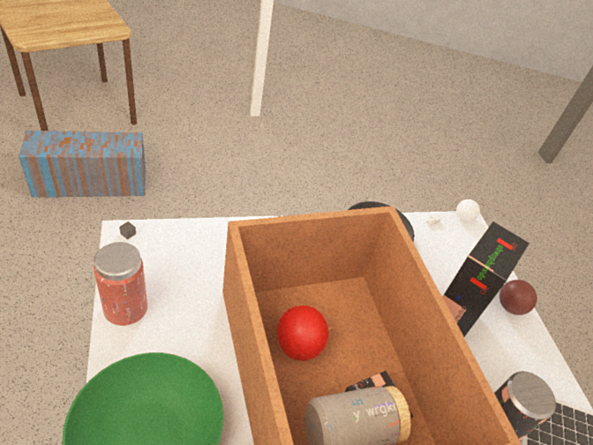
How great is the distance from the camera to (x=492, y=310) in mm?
884

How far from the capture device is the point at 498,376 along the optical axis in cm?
79.3

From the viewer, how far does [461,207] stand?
1011 mm

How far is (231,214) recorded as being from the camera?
211.5cm

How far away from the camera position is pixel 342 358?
773 mm

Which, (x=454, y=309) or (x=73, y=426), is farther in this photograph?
(x=454, y=309)

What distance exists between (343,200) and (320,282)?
1437 mm

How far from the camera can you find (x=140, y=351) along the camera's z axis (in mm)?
737

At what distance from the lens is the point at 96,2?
2.220 metres

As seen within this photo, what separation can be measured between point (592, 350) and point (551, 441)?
1.444 meters

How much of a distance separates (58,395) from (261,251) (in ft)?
3.602

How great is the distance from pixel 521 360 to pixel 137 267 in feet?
2.061

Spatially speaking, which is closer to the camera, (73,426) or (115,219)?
(73,426)

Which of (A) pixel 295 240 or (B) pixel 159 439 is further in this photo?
(A) pixel 295 240

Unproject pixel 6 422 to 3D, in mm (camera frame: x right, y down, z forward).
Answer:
(-807, 558, 1443)

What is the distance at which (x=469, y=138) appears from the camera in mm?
2793

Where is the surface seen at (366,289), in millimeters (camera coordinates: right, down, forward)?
(123, 117, 871)
